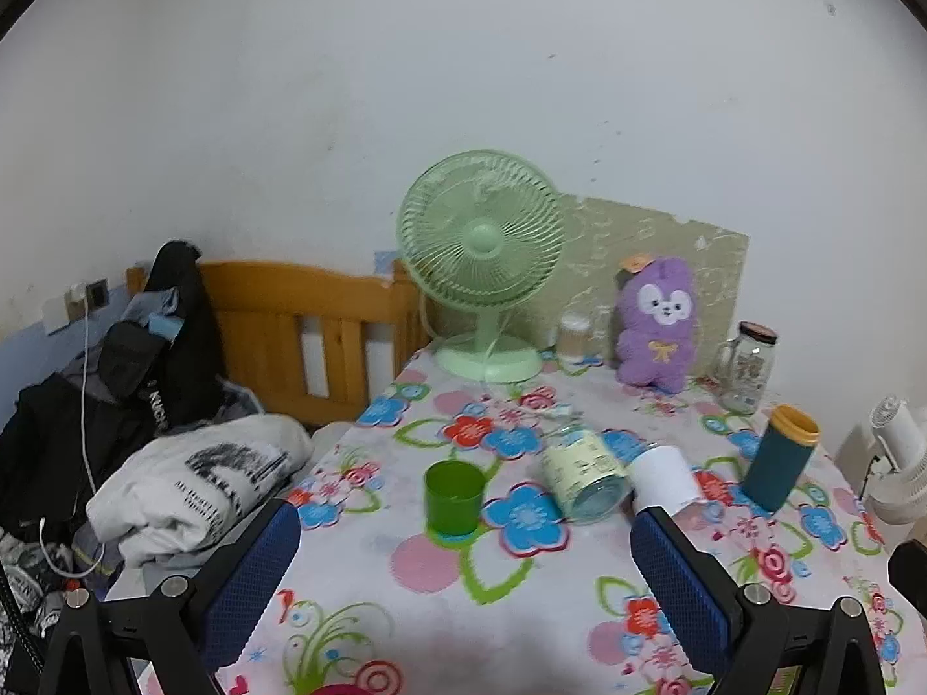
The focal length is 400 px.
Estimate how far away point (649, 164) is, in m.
0.542
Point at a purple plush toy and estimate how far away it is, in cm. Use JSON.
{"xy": [658, 300], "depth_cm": 57.0}
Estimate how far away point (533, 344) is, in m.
0.732
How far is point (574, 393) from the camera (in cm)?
57.7
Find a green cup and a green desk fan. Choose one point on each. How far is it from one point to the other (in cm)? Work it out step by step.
Green cup: pixel (453, 484), depth ≈ 34.7 cm
Green desk fan: pixel (482, 221), depth ≈ 45.1 cm
Gap across the image ≈ 28.9 cm
Depth gap = 45.1 − 34.7 = 10.4 cm
Distance = √(gap across the image² + depth gap²) = √(28.9² + 10.4²) = 30.7 cm
